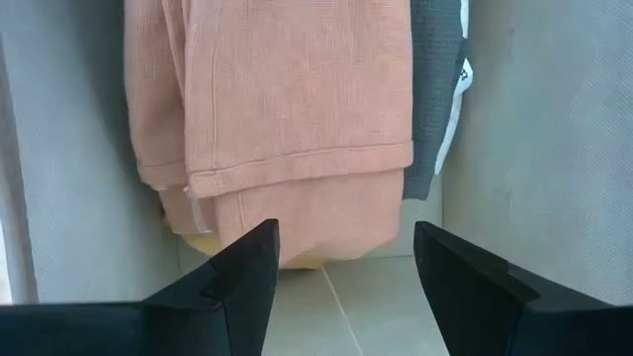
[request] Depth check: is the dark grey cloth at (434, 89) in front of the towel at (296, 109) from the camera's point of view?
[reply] No.
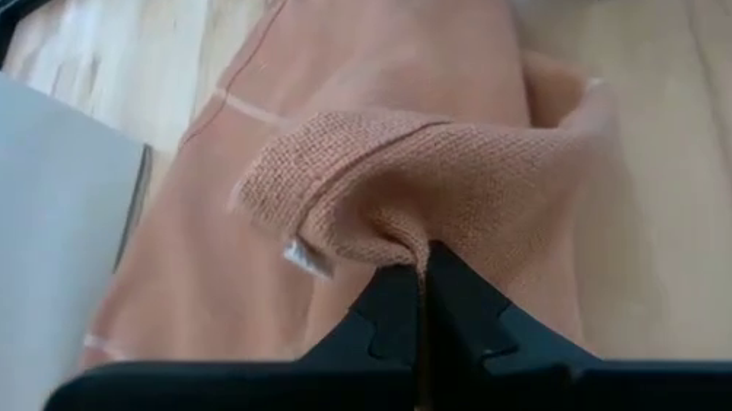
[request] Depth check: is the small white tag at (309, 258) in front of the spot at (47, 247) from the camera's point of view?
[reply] Yes.
